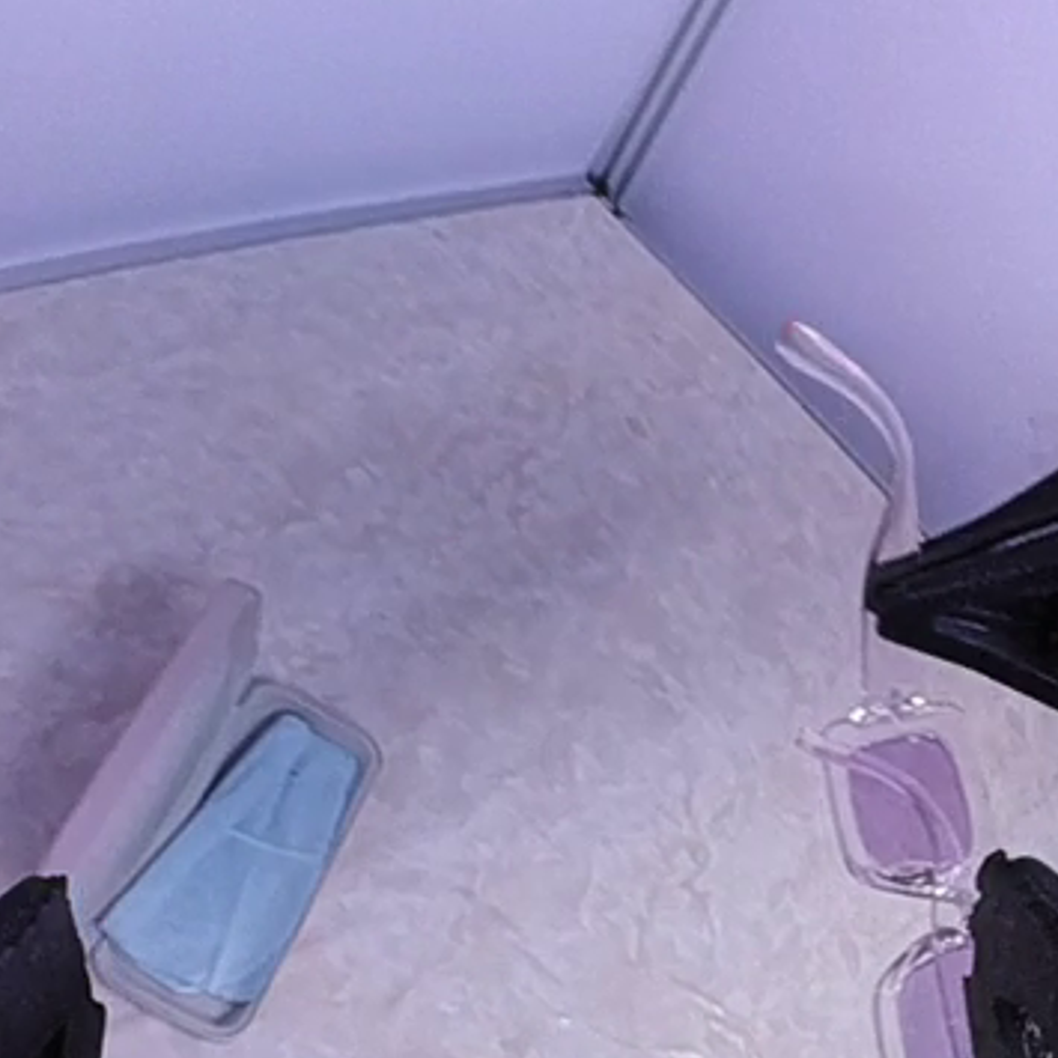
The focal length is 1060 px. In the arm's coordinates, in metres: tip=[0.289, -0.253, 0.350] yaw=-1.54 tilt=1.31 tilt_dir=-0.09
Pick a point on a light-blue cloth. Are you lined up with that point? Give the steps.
Light-blue cloth: at (210, 916)
Spot straight below the gripper: below the image
Gap right in the image ~ 0.006 m
Gap up in the image ~ 0.116 m
Image right, in the arm's axes = (cos(yaw), sin(yaw)) = (cos(-1.54), sin(-1.54)) = (0.031, -1.000)
Image up, in the arm's axes = (-sin(yaw), cos(yaw)) = (1.000, 0.031)
Move = gap right * image right + gap up * image up = 0.006 * (0.031, -1.000) + 0.116 * (1.000, 0.031) = (0.116, -0.002) m
Goal = tip + move = (0.289, -0.253) + (0.116, -0.002) = (0.405, -0.255) m
Length of the move = sqrt(0.116**2 + (-0.002)**2) = 0.116 m
Lined up (within 0.02 m)? 0.116 >= 0.02, so no
